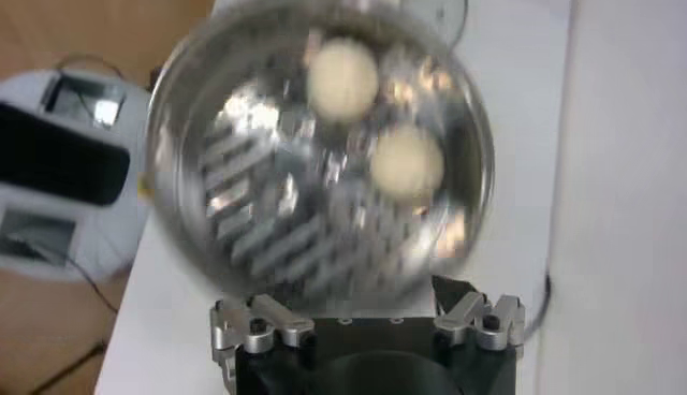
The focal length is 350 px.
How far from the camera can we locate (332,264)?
35.4cm

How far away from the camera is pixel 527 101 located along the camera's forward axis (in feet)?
1.925

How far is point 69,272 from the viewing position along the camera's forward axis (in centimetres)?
89.0

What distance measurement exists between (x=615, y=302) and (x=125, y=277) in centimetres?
123.8

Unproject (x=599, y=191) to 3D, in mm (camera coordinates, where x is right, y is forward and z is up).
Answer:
(359, 497, 18)

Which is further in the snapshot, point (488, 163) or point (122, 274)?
point (122, 274)

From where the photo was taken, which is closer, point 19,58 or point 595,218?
point 595,218

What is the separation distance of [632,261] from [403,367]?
0.441 meters

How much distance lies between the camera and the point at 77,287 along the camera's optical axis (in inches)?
42.71

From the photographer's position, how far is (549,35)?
2.013ft

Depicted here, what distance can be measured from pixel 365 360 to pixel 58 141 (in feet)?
3.057

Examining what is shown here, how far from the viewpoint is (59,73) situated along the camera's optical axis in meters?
0.953

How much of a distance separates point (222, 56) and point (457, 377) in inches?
13.29

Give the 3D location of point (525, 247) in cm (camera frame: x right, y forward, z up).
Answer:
(27.6, 54.3, -6.6)

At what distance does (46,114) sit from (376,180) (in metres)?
1.011

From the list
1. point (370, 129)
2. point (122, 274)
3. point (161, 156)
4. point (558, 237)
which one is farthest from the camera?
point (122, 274)

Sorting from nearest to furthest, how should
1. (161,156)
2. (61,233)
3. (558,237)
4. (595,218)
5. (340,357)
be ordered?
(340,357)
(161,156)
(595,218)
(558,237)
(61,233)

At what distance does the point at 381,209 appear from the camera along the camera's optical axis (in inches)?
14.53

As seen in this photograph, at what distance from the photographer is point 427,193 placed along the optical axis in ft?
1.175

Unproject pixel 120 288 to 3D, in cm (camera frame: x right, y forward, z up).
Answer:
(-70.8, 110.1, -26.3)

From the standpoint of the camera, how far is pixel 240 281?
13.29 inches

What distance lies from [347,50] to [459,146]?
0.146m

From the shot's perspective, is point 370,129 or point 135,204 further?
point 135,204
